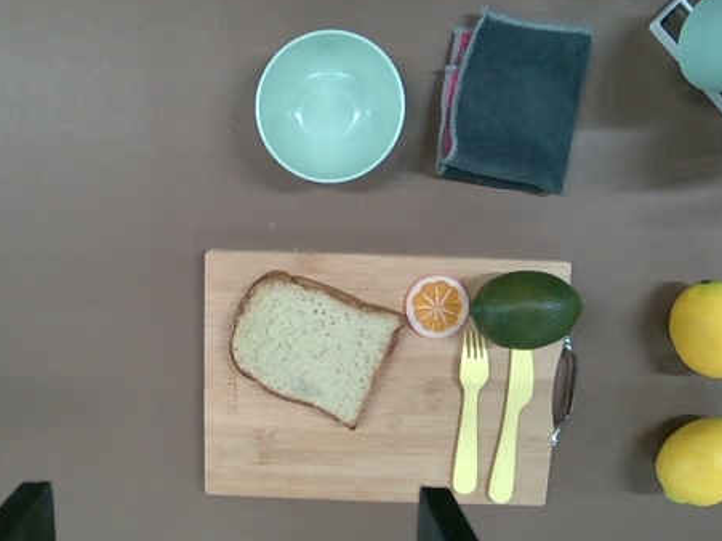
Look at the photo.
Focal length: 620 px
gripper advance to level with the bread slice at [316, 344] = 0.389 metres
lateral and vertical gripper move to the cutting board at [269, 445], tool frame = 0.002 metres right / 0.151 metres down
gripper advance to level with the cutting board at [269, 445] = 0.413 metres
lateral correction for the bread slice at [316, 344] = Right
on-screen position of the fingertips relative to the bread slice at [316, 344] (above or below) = Below
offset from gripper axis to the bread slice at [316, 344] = 0.045 metres right / 0.047 metres down
